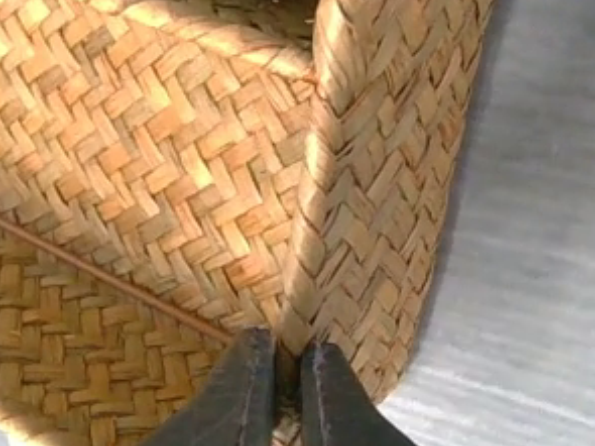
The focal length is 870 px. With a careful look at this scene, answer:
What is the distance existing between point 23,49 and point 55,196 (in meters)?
0.04

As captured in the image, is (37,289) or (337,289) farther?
(37,289)

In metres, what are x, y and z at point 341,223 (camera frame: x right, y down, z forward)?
(0.007, 0.000, 0.131)

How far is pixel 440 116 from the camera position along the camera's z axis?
14.9 centimetres

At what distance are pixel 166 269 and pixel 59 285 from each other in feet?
0.09

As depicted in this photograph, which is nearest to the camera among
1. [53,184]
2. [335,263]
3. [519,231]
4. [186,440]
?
[186,440]

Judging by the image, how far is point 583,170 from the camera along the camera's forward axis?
6.49 inches

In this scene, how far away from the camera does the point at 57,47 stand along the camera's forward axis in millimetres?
210

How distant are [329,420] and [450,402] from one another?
10.4 centimetres

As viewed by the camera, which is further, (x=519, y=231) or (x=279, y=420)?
(x=519, y=231)

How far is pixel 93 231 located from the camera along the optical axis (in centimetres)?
22.1

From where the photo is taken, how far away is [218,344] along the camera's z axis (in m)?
0.20

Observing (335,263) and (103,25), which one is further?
(103,25)

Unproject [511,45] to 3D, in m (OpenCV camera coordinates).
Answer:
(0.040, -0.033, 0.164)

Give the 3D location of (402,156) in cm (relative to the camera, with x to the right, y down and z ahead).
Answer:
(1.7, -1.1, 14.2)

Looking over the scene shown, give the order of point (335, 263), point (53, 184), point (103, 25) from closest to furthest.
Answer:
point (335, 263), point (103, 25), point (53, 184)

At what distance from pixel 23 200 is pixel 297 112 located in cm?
9.1

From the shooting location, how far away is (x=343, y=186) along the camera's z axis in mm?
127

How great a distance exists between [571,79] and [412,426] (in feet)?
0.30

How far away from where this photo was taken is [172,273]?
0.21m

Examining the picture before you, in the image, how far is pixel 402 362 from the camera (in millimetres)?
189

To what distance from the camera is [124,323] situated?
20.5cm

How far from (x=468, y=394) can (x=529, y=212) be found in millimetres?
47
